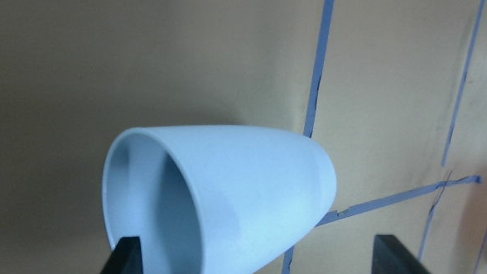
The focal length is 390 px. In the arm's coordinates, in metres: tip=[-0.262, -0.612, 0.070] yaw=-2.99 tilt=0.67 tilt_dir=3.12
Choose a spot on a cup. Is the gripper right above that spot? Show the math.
Cup: at (238, 202)
Going straight down, the gripper lands at: (256, 243)
Gap right in the image ≈ -0.009 m
Gap up in the image ≈ 0.022 m
Image right, in the arm's axes = (cos(yaw), sin(yaw)) = (cos(-2.99), sin(-2.99)) = (-0.989, -0.151)
Image up, in the arm's axes = (-sin(yaw), cos(yaw)) = (0.151, -0.989)
Move = gap right × image right + gap up × image up = -0.009 × (-0.989, -0.151) + 0.022 × (0.151, -0.989) = (0.012, -0.020) m
Goal = tip + move = (-0.262, -0.612) + (0.012, -0.020) = (-0.250, -0.632) m
Distance to move = √(0.012² + (-0.020)²) = 0.023 m
Lined up (within 0.02 m)? 0.023 ≥ 0.02, so no
